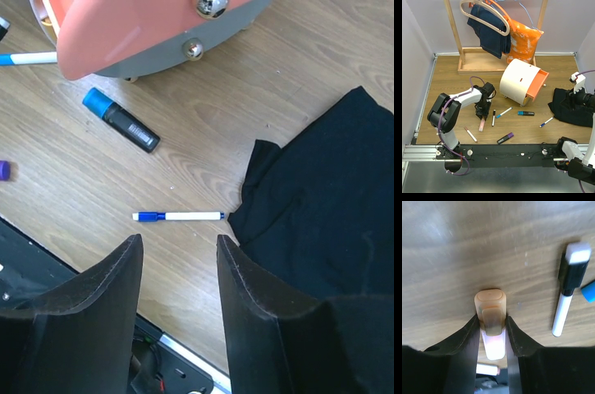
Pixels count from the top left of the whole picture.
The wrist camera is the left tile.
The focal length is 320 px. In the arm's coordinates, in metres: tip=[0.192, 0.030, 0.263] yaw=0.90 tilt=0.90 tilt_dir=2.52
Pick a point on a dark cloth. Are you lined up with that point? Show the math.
Dark cloth: at (337, 206)
Spot straight below the gripper: (200, 219)
Error right in the image ≈ 0.160 m
Error up in the image ≈ 0.014 m
Image right, in the arm's axes = (cos(yaw), sin(yaw)) = (cos(0.90), sin(0.90)) = (0.622, 0.783)
Image up, in the arm's axes = (-sin(yaw), cos(yaw)) = (-0.783, 0.622)
Move = error right × image right + error up × image up = 0.160 × (0.622, 0.783) + 0.014 × (-0.783, 0.622) = (0.089, 0.134) m
Target = tip + move = (0.192, 0.030) + (0.089, 0.134) = (0.281, 0.164) m
Distance to move = √(0.089² + 0.134²) = 0.161 m
Lined up (within 0.02 m)? 0.161 ≥ 0.02, so no
